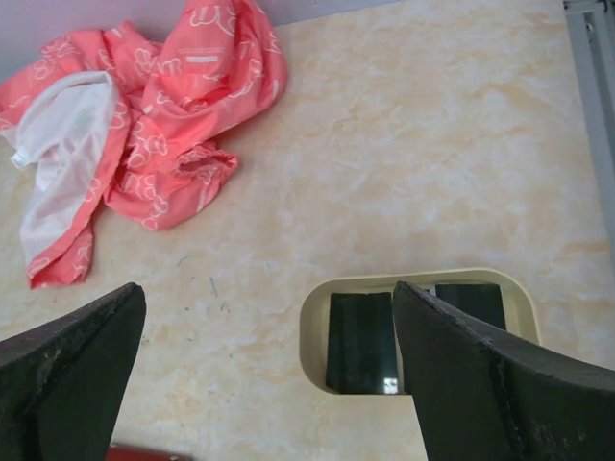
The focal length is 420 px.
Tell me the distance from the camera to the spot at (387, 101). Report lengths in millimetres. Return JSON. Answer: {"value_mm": 483}
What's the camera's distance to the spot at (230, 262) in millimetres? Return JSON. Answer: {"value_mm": 460}
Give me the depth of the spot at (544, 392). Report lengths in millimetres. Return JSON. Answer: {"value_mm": 69}
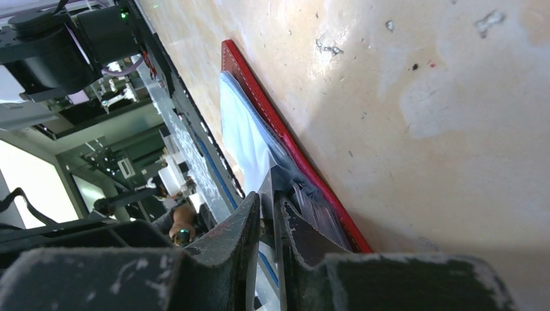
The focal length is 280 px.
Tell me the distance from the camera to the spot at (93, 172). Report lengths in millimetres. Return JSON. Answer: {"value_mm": 4724}
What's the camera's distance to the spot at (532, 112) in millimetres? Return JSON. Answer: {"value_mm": 44}
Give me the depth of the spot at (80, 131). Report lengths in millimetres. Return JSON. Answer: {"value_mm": 4369}
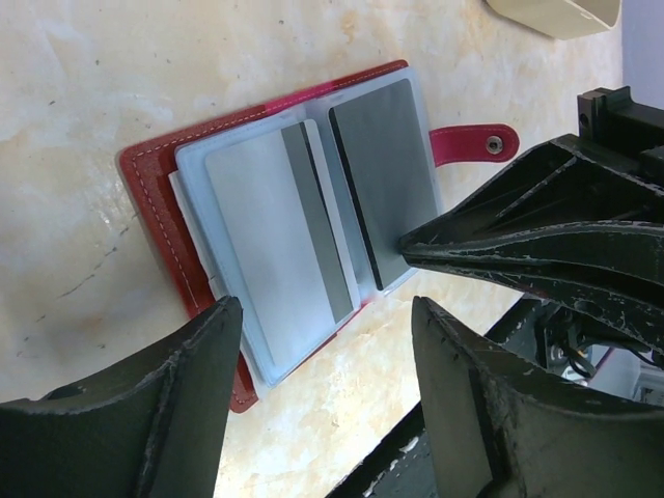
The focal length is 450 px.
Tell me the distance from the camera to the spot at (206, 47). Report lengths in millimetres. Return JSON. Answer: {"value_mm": 154}
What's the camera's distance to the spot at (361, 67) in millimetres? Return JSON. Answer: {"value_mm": 212}
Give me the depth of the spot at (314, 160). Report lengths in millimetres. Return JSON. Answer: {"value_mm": 178}
